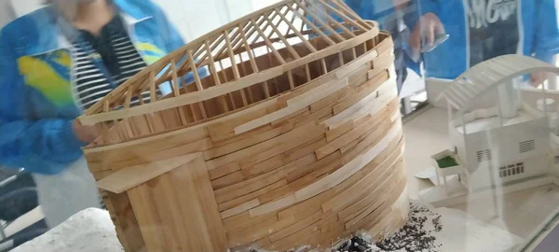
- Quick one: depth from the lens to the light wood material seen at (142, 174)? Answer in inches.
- Approximately 30.5 in.
